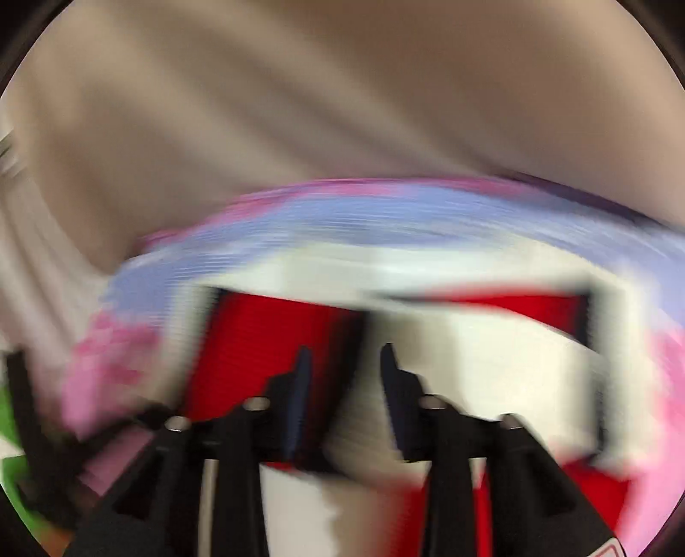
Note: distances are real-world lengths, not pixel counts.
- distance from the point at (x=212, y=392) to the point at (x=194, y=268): 20.0 cm
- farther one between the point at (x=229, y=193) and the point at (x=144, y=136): The point at (x=229, y=193)
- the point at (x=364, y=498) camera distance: 13.4 cm
